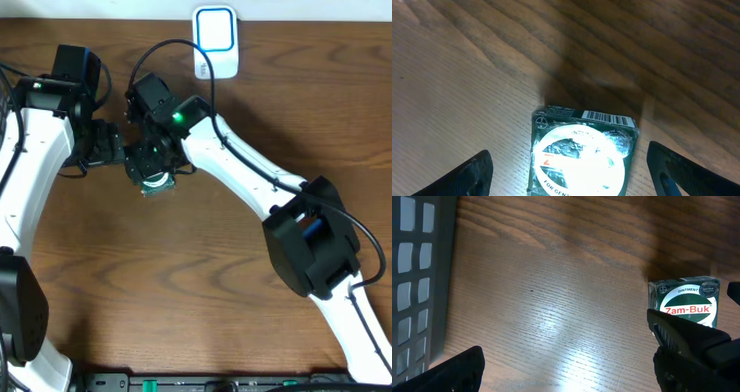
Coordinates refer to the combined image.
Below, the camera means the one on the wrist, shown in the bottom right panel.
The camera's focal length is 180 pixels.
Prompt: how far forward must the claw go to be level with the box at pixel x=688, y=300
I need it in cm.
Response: 9.1

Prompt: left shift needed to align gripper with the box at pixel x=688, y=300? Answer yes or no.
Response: no

